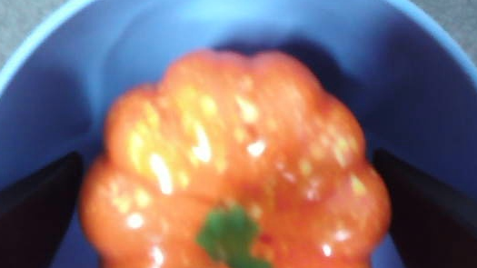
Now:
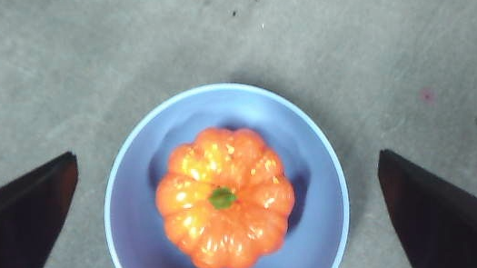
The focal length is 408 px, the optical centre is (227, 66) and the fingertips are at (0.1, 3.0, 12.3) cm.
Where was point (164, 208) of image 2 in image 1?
[96, 245]
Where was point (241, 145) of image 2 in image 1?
[273, 101]
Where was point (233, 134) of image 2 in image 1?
[250, 70]
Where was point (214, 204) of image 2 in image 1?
[212, 251]
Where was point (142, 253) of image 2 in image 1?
out of view
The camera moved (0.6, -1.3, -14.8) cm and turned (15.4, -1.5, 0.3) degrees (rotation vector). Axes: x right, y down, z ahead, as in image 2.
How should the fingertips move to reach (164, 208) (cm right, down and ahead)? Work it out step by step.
In image 1: (96, 245)
Lens distortion: small
With the camera's turn undone = (96, 245) rotated by (-15.4, 1.5, -0.3) degrees = (87, 396)
Disparity in y = 396 - 208 = 188 px
Pixels from centre = 396 - 66 = 330 px
Depth = (focal length * move down - pixels from centre * move ahead) / disparity = (408 * (-1.3) - 330 * (-14.8)) / 188 = (-530.4 - (-4884)) / 188 = 4353.6 / 188 = 23.2 cm
Right of the camera = (x - centre x) * depth / focal length = (164 - 227) * 23.2 / 408 = -3.6 cm
Down from the camera = (y - centre y) * depth / focal length = (208 - 66) * 23.2 / 408 = 8.1 cm
From the fingertips = (right, down, depth) - fingertips = (-3.6, 8.1, 23.2) - (0.1, 3.0, 12.3) = (-3.7, 5.1, 10.9) cm
Between the fingers? no
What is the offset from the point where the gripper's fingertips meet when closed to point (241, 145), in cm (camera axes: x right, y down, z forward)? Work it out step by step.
In image 1: (273, 101)
Lens distortion: small
With the camera's turn undone = (273, 101) rotated by (-15.4, 1.5, -0.3) degrees = (288, 217)
Disparity in y = 217 - 145 = 72 px
Pixels from centre = 217 - 66 = 151 px
Depth = (focal length * move down - pixels from centre * move ahead) / disparity = (408 * (-1.3) - 151 * (-14.8)) / 72 = (-530.4 - (-2234.8)) / 72 = 1704.4 / 72 = 23.7 cm
Right of the camera = (x - centre x) * depth / focal length = (241 - 227) * 23.7 / 408 = 0.8 cm
Down from the camera = (y - centre y) * depth / focal length = (145 - 66) * 23.7 / 408 = 4.6 cm
From the fingertips = (right, down, depth) - fingertips = (0.8, 4.6, 23.7) - (0.1, 3.0, 12.3) = (0.7, 1.6, 11.4) cm
Between the fingers? no
